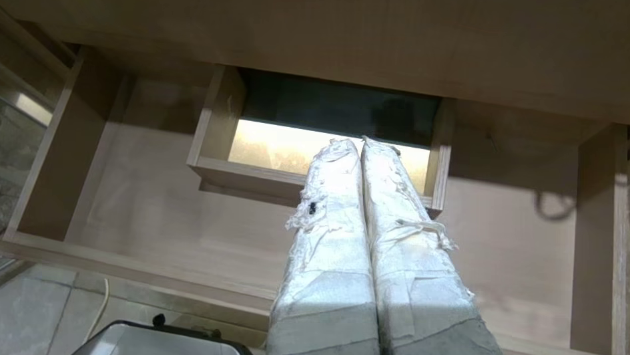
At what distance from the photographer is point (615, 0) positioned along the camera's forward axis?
1.285 feet

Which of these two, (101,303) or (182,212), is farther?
(101,303)

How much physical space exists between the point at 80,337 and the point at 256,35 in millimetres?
856

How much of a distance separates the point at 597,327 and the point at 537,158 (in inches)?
11.82

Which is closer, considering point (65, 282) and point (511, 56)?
point (511, 56)

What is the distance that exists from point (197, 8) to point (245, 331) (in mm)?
711

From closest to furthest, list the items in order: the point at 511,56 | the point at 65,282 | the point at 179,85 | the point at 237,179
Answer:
1. the point at 511,56
2. the point at 237,179
3. the point at 179,85
4. the point at 65,282

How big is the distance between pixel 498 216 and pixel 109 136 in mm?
764

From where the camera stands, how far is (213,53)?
0.668 metres

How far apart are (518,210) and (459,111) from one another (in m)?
0.204

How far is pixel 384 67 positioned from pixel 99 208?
603 mm

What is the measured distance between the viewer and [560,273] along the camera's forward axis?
0.715 meters

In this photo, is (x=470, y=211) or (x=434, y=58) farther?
(x=470, y=211)

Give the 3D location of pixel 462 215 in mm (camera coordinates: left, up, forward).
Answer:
(-262, -68, 761)

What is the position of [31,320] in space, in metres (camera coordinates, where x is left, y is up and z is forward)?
(0.682, -0.344, 1.033)

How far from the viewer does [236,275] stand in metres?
0.770

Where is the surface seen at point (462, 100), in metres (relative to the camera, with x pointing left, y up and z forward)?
(-0.244, 0.127, 0.707)

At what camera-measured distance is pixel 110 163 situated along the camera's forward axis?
0.856 metres

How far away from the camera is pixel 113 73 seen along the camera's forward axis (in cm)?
87.0

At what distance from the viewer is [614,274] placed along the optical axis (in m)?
0.603

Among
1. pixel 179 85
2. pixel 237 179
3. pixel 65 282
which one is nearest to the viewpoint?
pixel 237 179

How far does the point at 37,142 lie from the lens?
0.902 m

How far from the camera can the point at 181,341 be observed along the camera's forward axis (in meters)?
0.750
